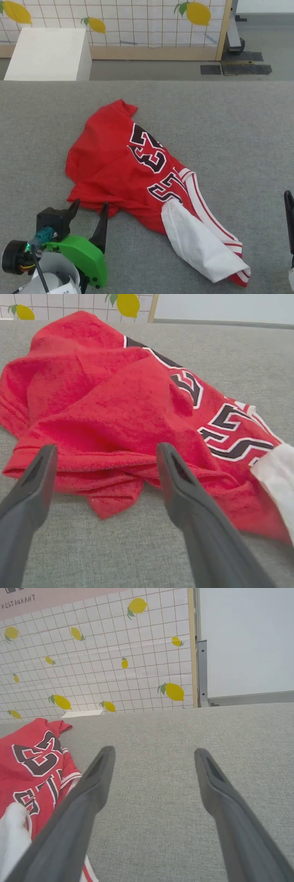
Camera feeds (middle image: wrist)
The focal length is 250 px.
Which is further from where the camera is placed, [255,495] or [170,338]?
[170,338]

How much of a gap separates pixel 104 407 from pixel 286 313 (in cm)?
139.6

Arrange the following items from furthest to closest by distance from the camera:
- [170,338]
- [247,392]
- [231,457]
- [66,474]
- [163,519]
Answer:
1. [170,338]
2. [247,392]
3. [231,457]
4. [163,519]
5. [66,474]

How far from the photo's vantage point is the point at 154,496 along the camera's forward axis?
0.572 feet

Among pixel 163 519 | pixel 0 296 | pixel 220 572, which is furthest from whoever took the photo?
pixel 0 296

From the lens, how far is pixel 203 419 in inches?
8.49

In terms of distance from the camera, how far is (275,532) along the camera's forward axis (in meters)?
0.17

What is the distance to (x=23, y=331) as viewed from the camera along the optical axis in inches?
11.15

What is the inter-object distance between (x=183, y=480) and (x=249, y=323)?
1336 mm

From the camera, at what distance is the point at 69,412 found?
0.482ft

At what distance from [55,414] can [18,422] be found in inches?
1.77

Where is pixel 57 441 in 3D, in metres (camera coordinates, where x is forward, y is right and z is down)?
(0.148, -0.055, 0.000)

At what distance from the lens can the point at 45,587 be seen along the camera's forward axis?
0.13 metres

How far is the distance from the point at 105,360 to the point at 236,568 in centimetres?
15.1

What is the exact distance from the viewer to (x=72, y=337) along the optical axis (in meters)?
0.23

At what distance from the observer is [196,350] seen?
0.33 metres

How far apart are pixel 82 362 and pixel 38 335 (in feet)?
0.32

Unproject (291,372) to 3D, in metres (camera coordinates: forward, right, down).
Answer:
(0.337, 0.174, -0.084)

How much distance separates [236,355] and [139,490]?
0.843 feet

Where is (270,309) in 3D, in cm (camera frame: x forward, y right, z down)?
(120.2, 54.4, -58.9)

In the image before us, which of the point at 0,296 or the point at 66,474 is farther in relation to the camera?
the point at 0,296

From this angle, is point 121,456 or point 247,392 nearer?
point 121,456

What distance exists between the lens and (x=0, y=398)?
17.0 centimetres
